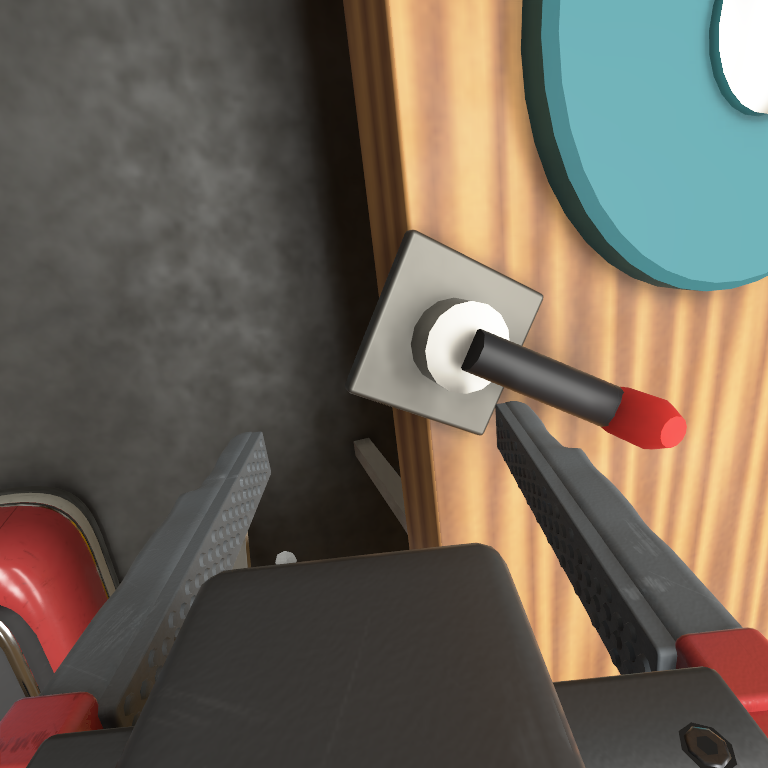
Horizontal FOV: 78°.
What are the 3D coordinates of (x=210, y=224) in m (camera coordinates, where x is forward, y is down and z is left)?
(0.850, -0.285, 0.311)

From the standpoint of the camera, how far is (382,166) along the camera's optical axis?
189 mm

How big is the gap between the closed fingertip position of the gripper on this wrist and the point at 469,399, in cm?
4.6

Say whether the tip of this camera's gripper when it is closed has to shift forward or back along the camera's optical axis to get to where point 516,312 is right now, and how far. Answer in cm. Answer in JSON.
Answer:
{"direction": "forward", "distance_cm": 2.3}

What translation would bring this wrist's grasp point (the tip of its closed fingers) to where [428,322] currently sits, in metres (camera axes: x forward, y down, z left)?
(0.002, -0.041, -0.017)

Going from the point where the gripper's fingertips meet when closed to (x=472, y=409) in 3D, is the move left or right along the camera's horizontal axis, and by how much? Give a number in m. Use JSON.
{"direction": "right", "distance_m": 0.037}

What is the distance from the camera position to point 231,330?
0.907m

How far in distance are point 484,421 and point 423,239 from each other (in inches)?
3.08

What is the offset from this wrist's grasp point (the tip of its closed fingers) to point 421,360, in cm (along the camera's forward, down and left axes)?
(0.5, -2.8, -1.5)

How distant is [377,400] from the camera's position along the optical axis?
18.1 cm

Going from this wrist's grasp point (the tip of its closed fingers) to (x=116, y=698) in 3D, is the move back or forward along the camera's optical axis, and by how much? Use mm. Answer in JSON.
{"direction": "back", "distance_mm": 95}

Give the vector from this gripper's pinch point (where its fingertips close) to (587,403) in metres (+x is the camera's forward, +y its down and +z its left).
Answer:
(0.011, -0.012, -0.077)

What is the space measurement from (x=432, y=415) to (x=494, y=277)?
5.9cm

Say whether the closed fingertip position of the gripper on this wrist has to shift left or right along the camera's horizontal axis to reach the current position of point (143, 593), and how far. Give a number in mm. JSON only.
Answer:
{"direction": "left", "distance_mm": 46}

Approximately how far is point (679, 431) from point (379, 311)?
116 mm

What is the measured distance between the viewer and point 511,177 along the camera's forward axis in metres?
0.184

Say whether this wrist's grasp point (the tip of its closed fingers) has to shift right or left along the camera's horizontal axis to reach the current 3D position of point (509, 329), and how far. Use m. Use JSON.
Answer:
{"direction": "right", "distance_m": 0.052}

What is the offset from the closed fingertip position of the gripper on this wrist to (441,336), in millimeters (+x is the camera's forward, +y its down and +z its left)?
(-1, -36, -21)

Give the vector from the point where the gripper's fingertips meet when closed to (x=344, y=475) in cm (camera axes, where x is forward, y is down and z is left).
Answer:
(89.3, 18.5, 8.7)

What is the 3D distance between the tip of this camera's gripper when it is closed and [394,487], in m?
0.687
